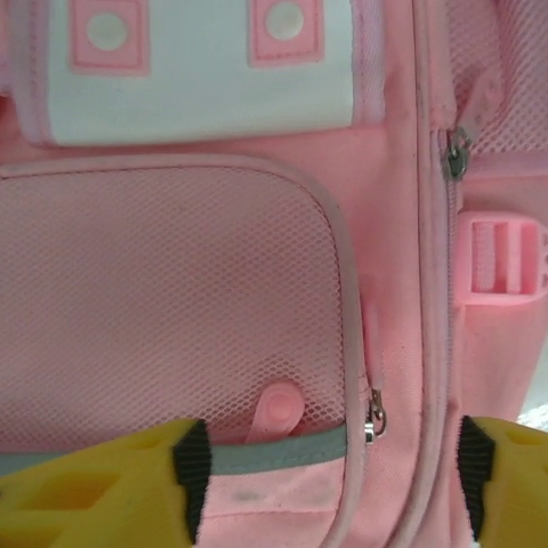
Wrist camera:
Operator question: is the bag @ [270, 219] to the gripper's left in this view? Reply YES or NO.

YES

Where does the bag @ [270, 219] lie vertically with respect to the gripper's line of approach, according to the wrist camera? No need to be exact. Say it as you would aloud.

Up by one inch

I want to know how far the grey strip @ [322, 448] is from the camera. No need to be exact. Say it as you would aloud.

Five inches

